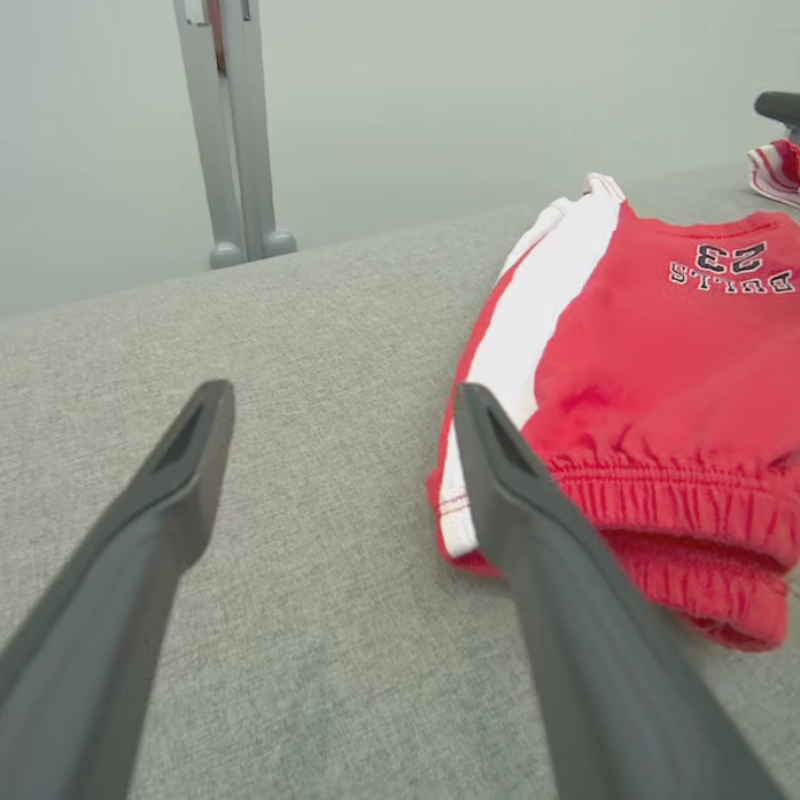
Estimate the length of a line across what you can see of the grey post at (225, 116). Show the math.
Physical size ~ 7.9 cm
Endpoints: (192, 121), (266, 111)
Size in pixels = sqrt((266 - 192)**2 + (121 - 111)**2) = 75 px
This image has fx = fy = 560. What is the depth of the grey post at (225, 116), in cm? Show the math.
Depth = focal length * physical size / size in pixels = 560 * 7.9 / 75 = 59.0 cm
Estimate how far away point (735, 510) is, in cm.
13.9
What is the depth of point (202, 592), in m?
0.184
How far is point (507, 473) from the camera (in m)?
0.087
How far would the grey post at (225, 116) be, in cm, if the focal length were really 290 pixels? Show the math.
Depth = focal length * physical size / size in pixels = 290 * 7.9 / 75 = 30.5 cm
